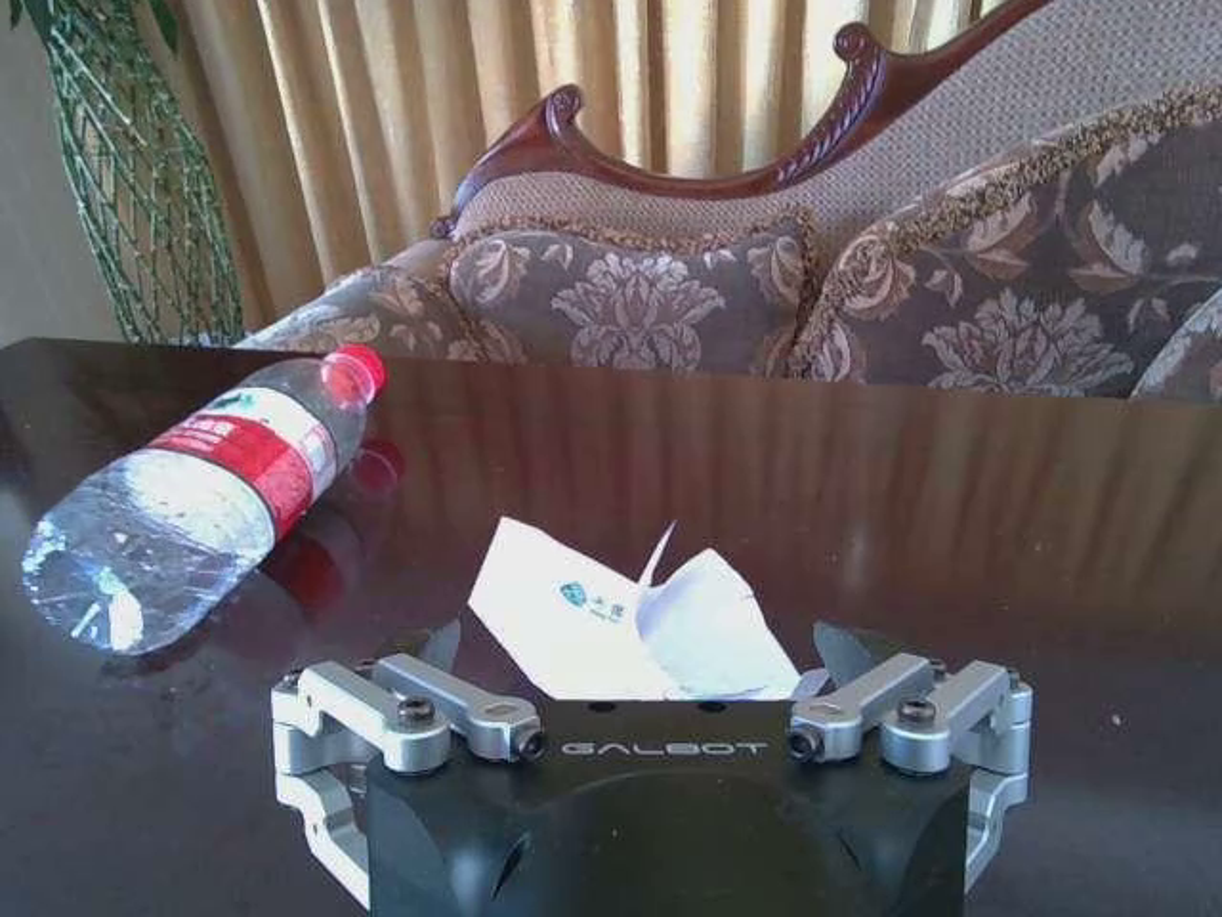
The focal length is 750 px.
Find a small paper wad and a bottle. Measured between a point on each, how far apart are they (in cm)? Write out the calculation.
Small paper wad: pixel (592, 635), depth ≈ 24.6 cm
Bottle: pixel (159, 533), depth ≈ 27.0 cm
Offset in the image plane ≈ 16.1 cm
Depth offset = 27.0 - 24.6 = 2.4 cm
Total distance = sqrt(offset in the image plane^2 + depth offset^2) = sqrt(16.1^2 + 2.4^2) = 16.3 cm
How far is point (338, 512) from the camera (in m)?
0.36
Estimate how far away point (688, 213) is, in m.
1.48
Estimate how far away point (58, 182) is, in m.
2.34
